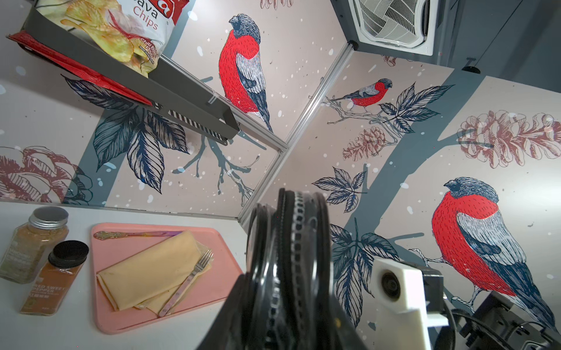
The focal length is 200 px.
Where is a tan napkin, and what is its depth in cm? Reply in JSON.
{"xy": [150, 275], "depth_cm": 45.7}
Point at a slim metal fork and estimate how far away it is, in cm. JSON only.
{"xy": [203, 261], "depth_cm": 58.3}
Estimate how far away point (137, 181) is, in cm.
61.7
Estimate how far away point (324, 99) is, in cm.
92.9
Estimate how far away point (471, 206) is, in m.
0.566
